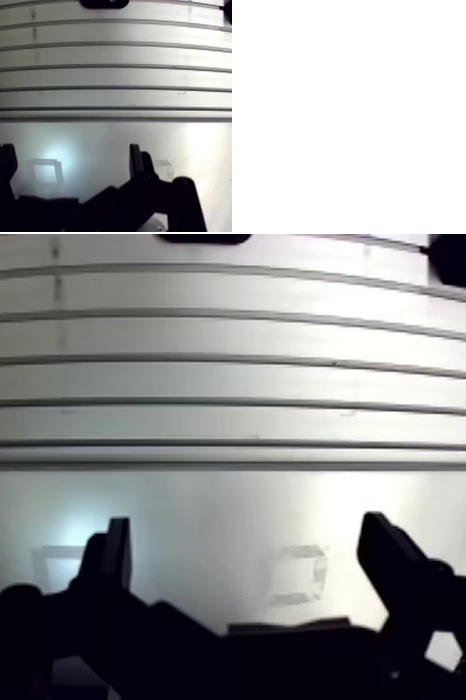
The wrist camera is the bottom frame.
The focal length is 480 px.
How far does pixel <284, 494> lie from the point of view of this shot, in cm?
58.8 centimeters

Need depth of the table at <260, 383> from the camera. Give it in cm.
53.7 centimeters

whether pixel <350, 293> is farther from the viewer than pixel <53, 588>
no

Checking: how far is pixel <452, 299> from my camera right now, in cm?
53.1 centimeters

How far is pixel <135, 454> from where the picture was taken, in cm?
54.5 centimeters

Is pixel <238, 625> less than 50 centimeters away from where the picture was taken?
no

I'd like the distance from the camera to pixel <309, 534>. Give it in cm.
61.8 centimeters

